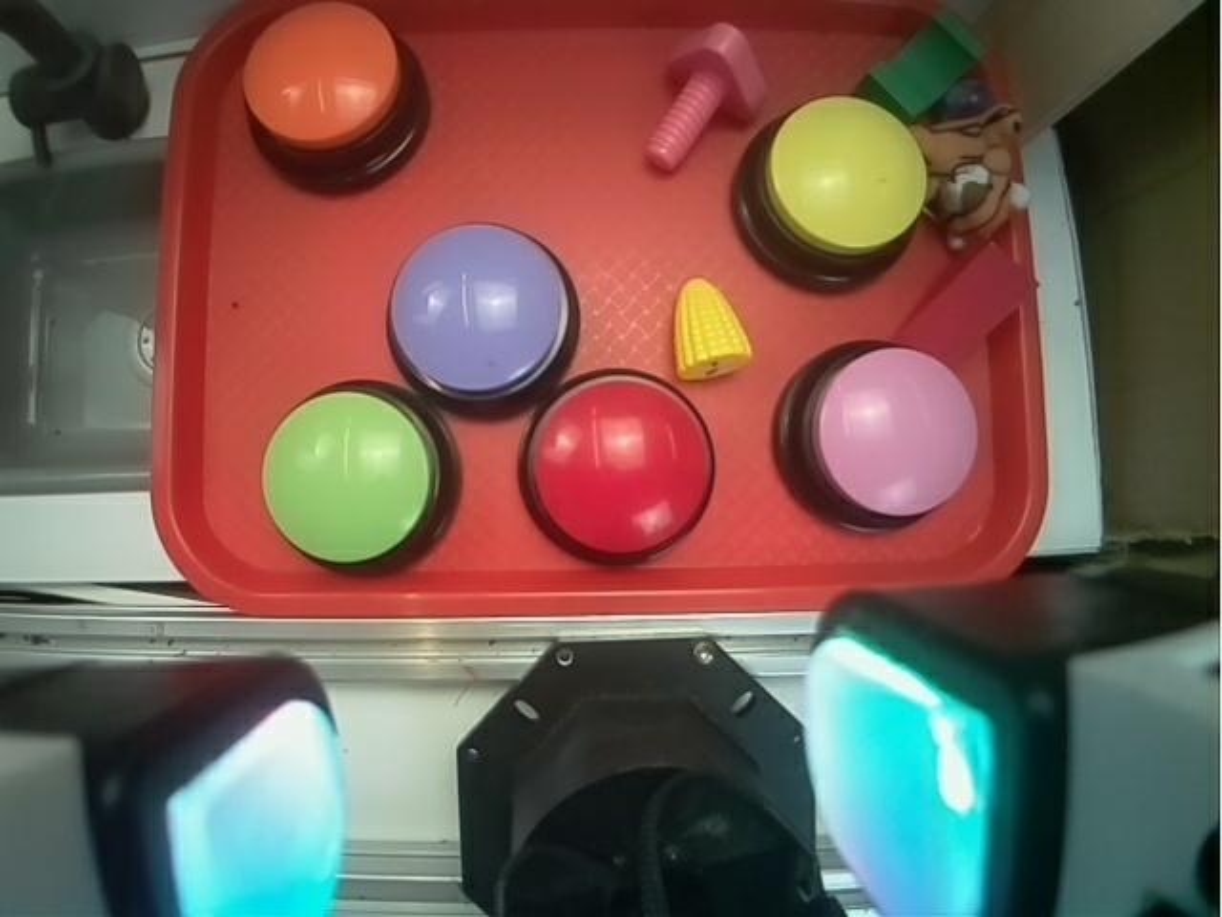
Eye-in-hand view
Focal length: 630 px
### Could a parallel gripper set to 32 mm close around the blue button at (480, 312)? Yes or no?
no

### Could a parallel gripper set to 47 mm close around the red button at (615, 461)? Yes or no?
no

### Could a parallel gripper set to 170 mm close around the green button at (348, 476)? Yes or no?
yes

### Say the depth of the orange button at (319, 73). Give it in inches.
~10.3 in

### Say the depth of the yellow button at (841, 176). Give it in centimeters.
~25.9 cm

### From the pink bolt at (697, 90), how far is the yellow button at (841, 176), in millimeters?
~75 mm

